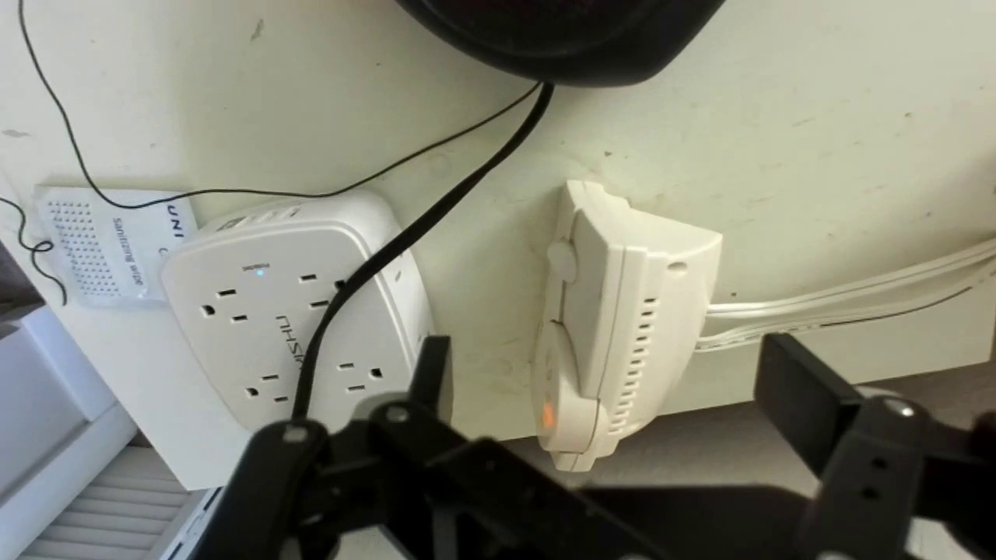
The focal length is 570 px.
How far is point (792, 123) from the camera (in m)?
0.228
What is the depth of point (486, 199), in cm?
25.5
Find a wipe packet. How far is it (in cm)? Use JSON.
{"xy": [104, 250], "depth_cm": 28.0}
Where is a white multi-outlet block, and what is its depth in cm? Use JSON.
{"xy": [311, 303], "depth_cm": 24.1}
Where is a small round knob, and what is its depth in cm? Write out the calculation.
Position in the image: (562, 260)
Endpoints: (558, 242), (566, 281)
Size in pixels = √((566 − 558)² + (281 − 242)²) = 40 px
True size ≈ 1.6 cm
Distance from the camera = focal length × true size / size in pixels = 570 × 1.6 / 40 = 22.8 cm
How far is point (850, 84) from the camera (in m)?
0.219
